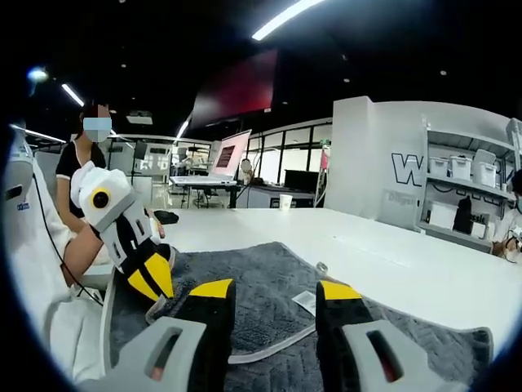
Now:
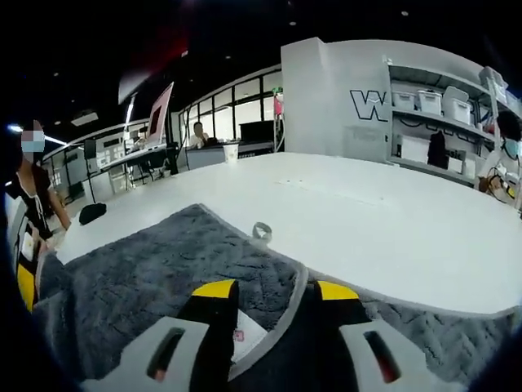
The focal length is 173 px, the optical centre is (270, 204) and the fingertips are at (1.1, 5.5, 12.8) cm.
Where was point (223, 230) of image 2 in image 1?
[300, 262]
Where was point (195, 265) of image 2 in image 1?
[289, 279]
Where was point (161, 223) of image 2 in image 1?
[251, 249]
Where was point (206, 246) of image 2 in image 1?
[292, 269]
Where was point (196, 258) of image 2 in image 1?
[288, 275]
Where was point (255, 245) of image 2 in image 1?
[321, 274]
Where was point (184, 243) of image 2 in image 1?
[276, 265]
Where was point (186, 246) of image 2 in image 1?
[278, 267]
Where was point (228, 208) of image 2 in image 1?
[296, 249]
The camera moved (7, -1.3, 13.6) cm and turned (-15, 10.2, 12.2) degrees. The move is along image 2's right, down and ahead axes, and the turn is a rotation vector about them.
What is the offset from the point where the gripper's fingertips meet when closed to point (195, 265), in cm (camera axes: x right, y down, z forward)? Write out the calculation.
In image 1: (289, 279)
Lens distortion: too large to triangulate
Depth ≈ 14.5 cm
Right of the camera ≈ -7.1 cm
Down from the camera ≈ 5.8 cm
Offset = (right, down, depth) − fingertips = (-7.1, 5.8, 14.5) − (1.1, 5.5, 12.8) = (-8.2, 0.3, 1.7) cm
Between the fingers? no
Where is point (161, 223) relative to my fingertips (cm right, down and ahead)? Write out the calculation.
In image 1: (251, 249)
Lens distortion: too large to triangulate
Depth ≈ 22.4 cm
Right of the camera ≈ -16.6 cm
Down from the camera ≈ 2.8 cm
Offset = (right, down, depth) − fingertips = (-16.6, 2.8, 22.4) − (1.1, 5.5, 12.8) = (-17.7, -2.7, 9.6) cm
Between the fingers? no
